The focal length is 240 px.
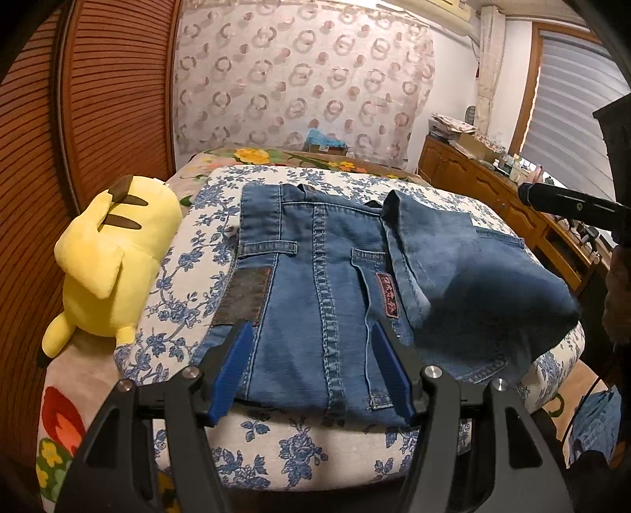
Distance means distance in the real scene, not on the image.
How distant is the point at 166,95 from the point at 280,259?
115.6cm

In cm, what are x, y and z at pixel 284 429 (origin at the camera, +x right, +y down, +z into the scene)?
(-1.9, 10.9, 13.1)

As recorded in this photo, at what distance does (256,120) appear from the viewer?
1750mm

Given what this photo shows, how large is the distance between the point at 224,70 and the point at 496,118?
93.39 inches

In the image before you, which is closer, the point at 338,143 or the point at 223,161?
the point at 223,161

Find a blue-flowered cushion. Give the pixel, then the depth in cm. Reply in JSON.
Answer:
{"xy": [299, 446], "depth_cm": 12.3}

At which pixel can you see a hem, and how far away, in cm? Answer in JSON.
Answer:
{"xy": [394, 201], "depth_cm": 26.3}

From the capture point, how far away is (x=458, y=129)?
157.1cm

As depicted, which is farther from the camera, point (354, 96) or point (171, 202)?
point (354, 96)

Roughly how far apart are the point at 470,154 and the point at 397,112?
2.444 ft

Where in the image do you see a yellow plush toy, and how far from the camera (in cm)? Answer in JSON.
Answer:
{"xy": [114, 260], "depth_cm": 31.1}

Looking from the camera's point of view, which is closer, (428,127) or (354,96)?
(354,96)

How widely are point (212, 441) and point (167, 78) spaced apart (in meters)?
1.287

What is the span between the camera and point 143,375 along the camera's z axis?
0.134m

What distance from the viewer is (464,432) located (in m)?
0.122

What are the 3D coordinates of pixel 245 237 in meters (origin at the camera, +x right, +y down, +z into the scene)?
(-0.069, -0.025, 0.239)

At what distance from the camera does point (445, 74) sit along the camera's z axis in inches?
59.61

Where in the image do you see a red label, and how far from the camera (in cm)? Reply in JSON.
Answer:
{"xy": [388, 296], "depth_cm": 20.4}

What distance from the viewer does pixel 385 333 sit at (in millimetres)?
99

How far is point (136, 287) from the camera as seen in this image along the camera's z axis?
36.7cm

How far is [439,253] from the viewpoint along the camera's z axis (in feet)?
0.799
